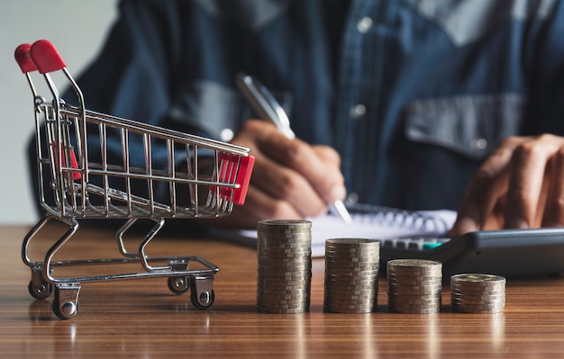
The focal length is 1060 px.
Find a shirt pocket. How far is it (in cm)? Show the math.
Location: (465, 121)
Edge pixels: (405, 125), (523, 117)
Size in pixels = sqrt((523 - 405)**2 + (125 - 117)**2) = 118 px
True size ~ 10.7 cm
Depth = focal length * true size / size in pixels = 1060 * 10.7 / 118 = 96.1 cm
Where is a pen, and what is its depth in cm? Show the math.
Location: (277, 120)
Edge pixels: (241, 73), (351, 220)
Size in pixels = sqrt((351 - 241)**2 + (220 - 73)**2) = 184 px
True size ~ 13.7 cm
Depth = focal length * true size / size in pixels = 1060 * 13.7 / 184 = 78.9 cm
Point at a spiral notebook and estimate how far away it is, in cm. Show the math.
Location: (362, 226)
Edge pixels: (213, 235), (454, 219)
Size in pixels = sqrt((454 - 213)**2 + (235 - 219)**2) = 242 px
True size ~ 16.0 cm
Depth = focal length * true size / size in pixels = 1060 * 16.0 / 242 = 70.1 cm
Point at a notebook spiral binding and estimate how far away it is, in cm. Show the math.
Location: (397, 218)
Edge pixels: (349, 210), (448, 226)
Size in pixels = sqrt((448 - 349)**2 + (226 - 210)**2) = 100 px
True size ~ 6.9 cm
Depth = focal length * true size / size in pixels = 1060 * 6.9 / 100 = 73.1 cm
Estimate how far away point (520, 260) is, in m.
0.550
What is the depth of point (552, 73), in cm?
96.1
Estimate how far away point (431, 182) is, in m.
0.951
